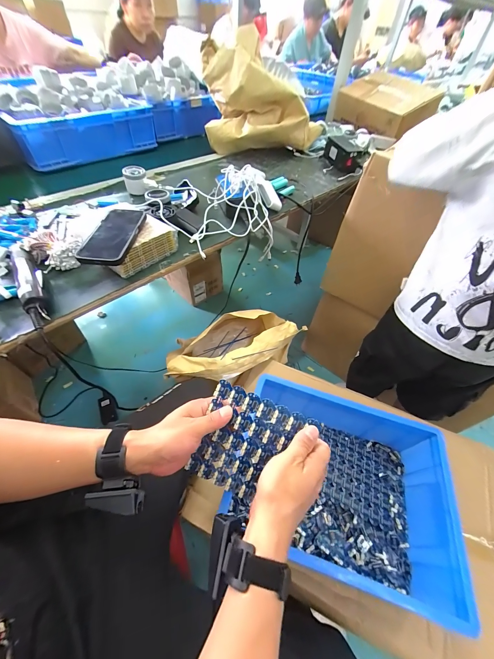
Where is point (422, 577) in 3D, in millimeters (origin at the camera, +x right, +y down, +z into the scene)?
(318, 450, 461)

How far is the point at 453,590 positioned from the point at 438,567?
0.041m

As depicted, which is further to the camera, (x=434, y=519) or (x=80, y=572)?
(x=434, y=519)

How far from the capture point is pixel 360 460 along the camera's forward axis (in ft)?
1.932

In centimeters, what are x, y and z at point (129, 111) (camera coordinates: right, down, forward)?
(-36.8, -68.3, 79.7)

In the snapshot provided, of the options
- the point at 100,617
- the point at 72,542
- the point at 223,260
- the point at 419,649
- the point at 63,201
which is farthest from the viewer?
the point at 223,260

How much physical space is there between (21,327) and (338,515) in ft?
2.241

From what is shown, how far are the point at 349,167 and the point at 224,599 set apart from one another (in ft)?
3.632

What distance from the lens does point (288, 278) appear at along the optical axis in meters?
1.575

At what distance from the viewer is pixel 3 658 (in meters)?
0.212

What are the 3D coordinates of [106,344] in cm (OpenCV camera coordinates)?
(-70.6, 7.5, 127.7)

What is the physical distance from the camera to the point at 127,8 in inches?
49.72

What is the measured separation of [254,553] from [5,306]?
517mm

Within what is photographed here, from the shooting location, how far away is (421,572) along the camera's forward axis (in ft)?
1.526

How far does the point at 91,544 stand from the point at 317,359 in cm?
110.6

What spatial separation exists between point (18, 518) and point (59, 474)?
0.116 metres

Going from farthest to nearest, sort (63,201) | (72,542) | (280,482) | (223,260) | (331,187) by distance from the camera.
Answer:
(223,260) > (331,187) > (63,201) > (72,542) > (280,482)

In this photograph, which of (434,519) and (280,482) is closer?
(280,482)

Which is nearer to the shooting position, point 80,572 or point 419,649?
point 80,572

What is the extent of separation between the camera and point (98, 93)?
0.795m

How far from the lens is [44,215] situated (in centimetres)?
61.2

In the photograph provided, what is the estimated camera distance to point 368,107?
1.011 m

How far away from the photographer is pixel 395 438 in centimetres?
59.4
